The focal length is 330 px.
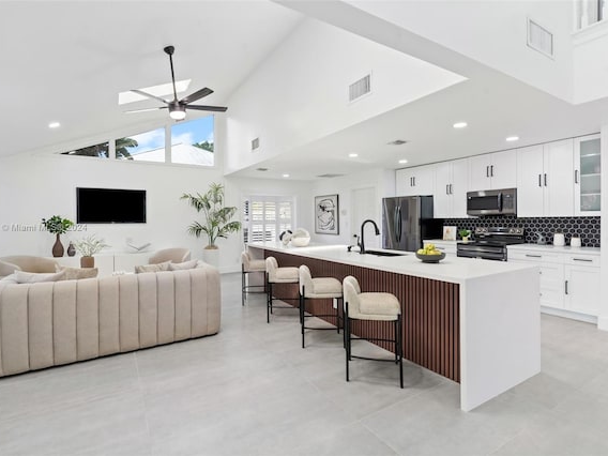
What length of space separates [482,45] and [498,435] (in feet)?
8.14

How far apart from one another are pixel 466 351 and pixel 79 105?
505cm

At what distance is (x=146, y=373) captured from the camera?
2766mm

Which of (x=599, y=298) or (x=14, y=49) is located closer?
(x=14, y=49)

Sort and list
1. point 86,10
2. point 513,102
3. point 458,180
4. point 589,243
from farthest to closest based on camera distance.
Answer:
point 458,180 > point 589,243 > point 513,102 > point 86,10

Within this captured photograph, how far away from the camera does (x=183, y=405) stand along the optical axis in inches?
89.7

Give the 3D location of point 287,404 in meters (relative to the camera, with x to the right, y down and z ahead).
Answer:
(-0.12, 1.23, 2.29)

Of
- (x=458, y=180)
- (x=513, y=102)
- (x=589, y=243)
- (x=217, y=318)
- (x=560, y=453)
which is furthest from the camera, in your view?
(x=458, y=180)

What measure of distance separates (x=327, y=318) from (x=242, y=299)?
5.34ft

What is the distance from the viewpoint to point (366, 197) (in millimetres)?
7562

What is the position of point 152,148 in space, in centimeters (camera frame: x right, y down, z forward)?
(-338, -177, 719)

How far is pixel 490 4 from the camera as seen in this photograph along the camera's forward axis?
235cm

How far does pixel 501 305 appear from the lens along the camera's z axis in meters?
2.48

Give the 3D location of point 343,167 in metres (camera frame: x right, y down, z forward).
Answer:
(0.78, -1.22, 6.67)

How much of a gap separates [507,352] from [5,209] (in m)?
7.60

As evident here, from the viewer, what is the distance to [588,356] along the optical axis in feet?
10.3

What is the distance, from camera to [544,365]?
9.62 feet

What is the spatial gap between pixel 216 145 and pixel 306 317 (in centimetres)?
530

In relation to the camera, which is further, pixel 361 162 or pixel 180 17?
pixel 361 162

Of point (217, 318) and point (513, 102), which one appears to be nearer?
point (513, 102)

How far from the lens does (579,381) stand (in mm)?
2655

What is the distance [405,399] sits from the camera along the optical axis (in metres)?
2.37

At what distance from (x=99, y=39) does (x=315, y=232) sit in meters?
7.03
